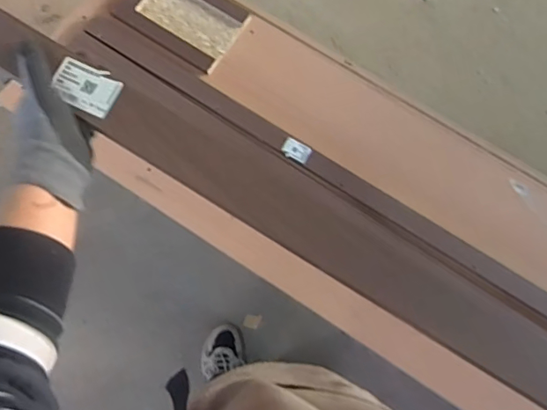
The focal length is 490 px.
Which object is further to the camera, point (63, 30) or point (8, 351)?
point (63, 30)

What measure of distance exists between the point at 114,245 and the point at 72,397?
385 mm

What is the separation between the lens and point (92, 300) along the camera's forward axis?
129.7 cm

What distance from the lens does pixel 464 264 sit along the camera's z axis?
3.704ft

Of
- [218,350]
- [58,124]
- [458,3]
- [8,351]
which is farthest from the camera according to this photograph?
[458,3]

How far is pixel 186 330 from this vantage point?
1.349m

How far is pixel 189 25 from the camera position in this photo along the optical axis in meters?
1.201

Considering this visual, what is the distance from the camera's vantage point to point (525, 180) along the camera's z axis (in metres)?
1.188

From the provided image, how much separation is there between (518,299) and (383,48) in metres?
0.856

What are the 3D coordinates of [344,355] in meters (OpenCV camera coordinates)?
(0.194, 0.413, 1.418)

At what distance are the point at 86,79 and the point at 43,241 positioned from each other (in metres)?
0.155

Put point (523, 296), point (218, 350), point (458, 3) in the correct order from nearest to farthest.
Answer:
point (523, 296), point (218, 350), point (458, 3)

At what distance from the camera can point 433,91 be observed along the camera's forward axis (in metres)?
1.604

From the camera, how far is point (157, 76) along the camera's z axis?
1.178 meters

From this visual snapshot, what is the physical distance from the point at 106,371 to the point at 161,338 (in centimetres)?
15.8

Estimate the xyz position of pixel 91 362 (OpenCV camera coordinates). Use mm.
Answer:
(-467, 397, 1264)

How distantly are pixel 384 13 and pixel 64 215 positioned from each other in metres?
1.414

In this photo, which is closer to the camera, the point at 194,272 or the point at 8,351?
the point at 8,351

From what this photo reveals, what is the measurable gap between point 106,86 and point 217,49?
80.8 cm

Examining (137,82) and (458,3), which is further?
(458,3)

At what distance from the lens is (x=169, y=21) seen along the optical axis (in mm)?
1202

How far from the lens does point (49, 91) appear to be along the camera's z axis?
1.376ft

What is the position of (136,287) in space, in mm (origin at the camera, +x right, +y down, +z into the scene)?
(-376, 220, 1339)
